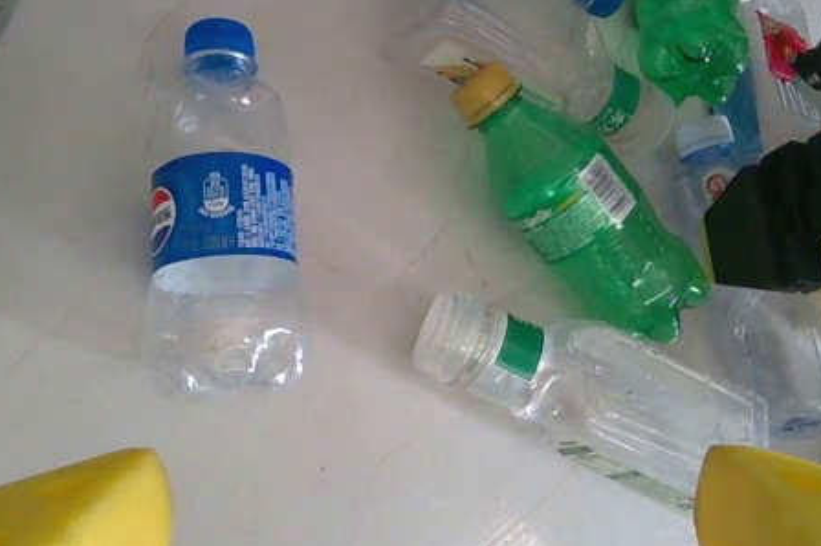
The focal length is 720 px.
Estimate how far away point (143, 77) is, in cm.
32.6
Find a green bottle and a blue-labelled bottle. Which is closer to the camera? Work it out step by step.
Green bottle: pixel (585, 209), depth ≈ 33.4 cm
Blue-labelled bottle: pixel (222, 228), depth ≈ 26.3 cm
Depths: 26.3 < 33.4
Closer to the camera: blue-labelled bottle
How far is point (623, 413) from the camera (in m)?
0.307
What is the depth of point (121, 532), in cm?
8.1
